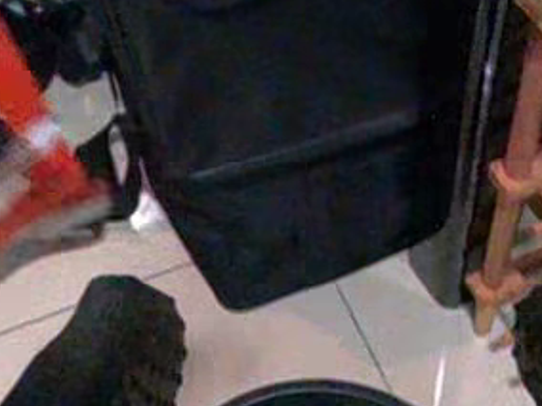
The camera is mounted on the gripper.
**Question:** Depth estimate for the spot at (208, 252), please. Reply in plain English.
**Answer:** Measured from the camera, the spot at (208, 252) is 0.780 meters away.

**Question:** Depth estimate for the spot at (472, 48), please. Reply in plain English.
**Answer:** Measured from the camera, the spot at (472, 48) is 0.567 meters away.

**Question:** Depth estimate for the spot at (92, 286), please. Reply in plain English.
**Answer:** Measured from the camera, the spot at (92, 286) is 0.098 meters away.

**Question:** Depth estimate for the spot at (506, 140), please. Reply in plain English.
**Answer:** Measured from the camera, the spot at (506, 140) is 0.624 meters away.

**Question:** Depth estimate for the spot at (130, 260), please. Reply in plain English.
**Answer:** Measured from the camera, the spot at (130, 260) is 0.894 meters away.

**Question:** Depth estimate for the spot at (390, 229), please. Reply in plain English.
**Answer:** Measured from the camera, the spot at (390, 229) is 0.812 meters away.

